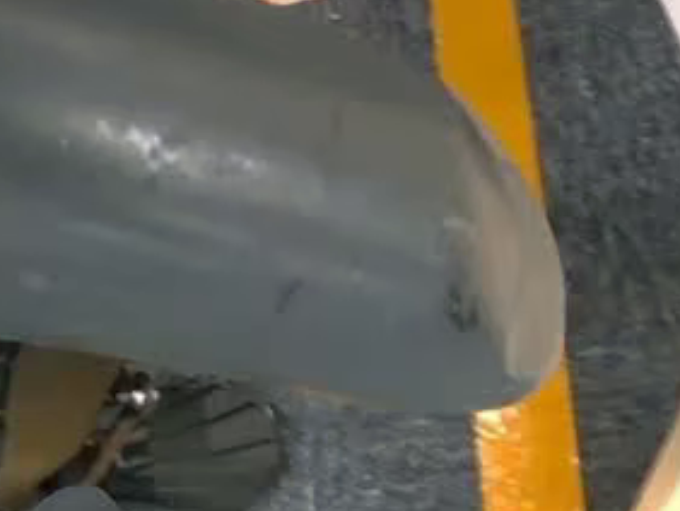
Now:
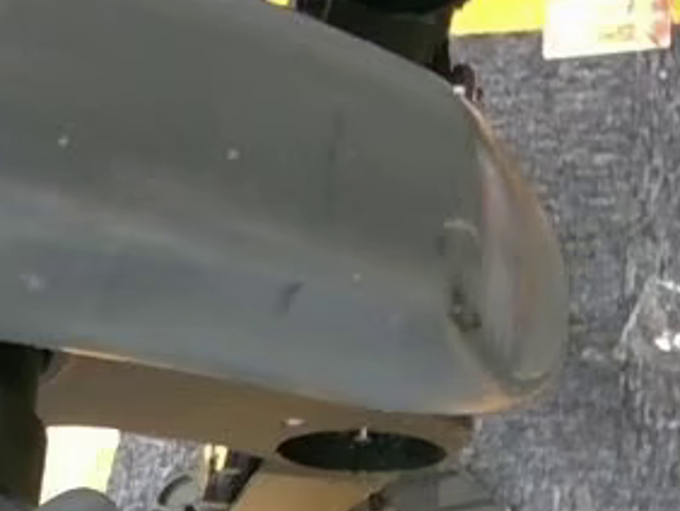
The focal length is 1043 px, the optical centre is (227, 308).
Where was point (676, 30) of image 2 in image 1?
out of view
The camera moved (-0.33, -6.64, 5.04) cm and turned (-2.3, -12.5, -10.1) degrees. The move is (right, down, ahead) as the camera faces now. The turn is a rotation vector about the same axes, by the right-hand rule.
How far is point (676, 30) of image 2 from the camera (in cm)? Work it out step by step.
Match in image 1: out of view, so can't triangulate
Depth: about 73.9 cm
